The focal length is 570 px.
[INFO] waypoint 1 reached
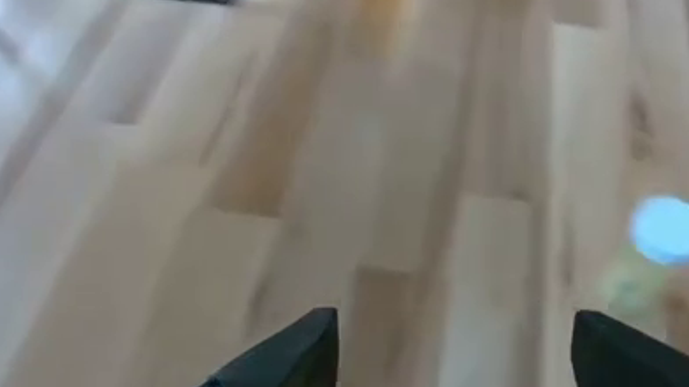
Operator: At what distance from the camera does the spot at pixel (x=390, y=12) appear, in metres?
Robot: The camera is 0.372 m from the spot at pixel (x=390, y=12).
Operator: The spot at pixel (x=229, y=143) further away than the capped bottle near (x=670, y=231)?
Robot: Yes.
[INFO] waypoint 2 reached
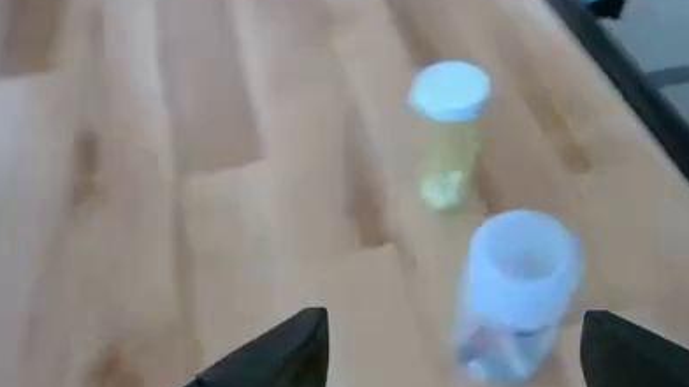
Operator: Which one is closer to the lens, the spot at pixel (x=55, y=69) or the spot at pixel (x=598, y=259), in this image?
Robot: The spot at pixel (x=598, y=259) is nearer the lens.
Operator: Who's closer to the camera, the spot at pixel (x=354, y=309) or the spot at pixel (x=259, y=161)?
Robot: The spot at pixel (x=354, y=309) is closer to the camera.
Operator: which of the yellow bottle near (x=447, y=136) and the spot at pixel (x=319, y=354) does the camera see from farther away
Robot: My answer is the yellow bottle near (x=447, y=136).
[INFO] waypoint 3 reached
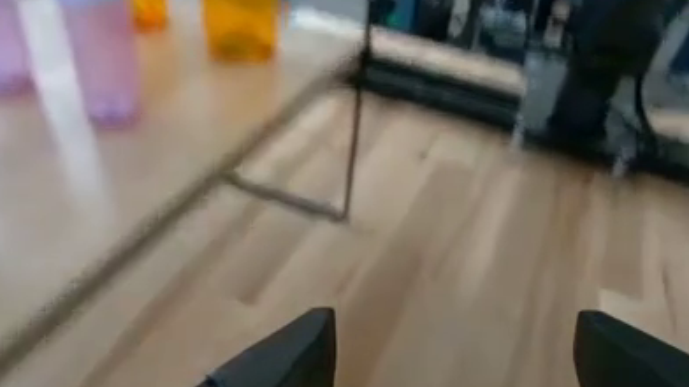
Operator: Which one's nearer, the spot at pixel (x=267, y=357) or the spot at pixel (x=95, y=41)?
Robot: That's the spot at pixel (x=267, y=357).
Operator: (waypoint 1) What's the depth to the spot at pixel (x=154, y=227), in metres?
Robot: It's roughly 0.288 m from the lens.
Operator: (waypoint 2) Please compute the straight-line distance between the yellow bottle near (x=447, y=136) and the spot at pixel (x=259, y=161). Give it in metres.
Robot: They're about 0.102 m apart.
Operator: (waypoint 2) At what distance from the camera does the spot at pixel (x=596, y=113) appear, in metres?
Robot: Estimated at 0.278 m.
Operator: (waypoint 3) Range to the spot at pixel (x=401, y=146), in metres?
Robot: 0.567 m or so.
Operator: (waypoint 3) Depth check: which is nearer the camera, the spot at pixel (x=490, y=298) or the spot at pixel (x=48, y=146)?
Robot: The spot at pixel (x=48, y=146), by the look of it.
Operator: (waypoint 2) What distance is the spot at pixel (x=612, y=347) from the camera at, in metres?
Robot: Looks like 0.087 m.
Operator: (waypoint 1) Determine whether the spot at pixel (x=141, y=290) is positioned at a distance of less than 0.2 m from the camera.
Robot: No.
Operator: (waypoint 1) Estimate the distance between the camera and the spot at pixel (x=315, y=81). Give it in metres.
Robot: Roughly 0.340 m from the viewpoint.
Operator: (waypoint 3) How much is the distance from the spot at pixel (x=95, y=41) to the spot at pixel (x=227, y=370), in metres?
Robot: 0.213 m or so.
